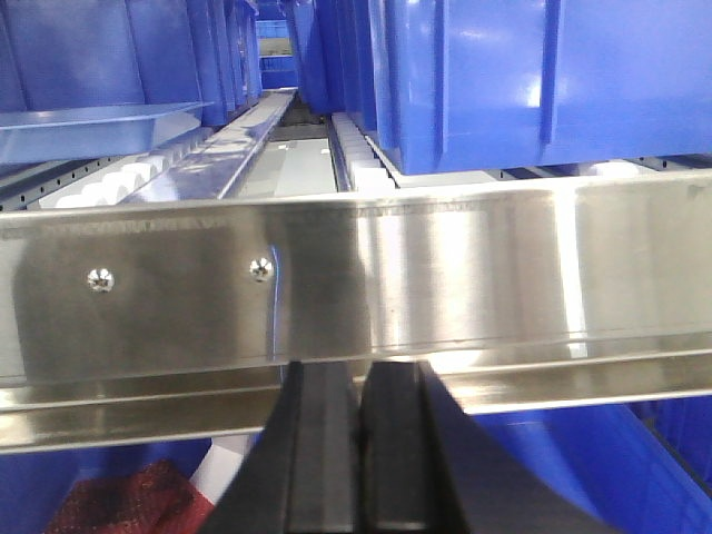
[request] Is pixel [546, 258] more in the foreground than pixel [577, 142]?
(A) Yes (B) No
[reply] A
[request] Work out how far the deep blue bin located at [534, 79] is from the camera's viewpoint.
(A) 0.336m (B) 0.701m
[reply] A
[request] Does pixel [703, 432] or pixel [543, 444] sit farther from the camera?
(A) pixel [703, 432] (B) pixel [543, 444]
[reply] B
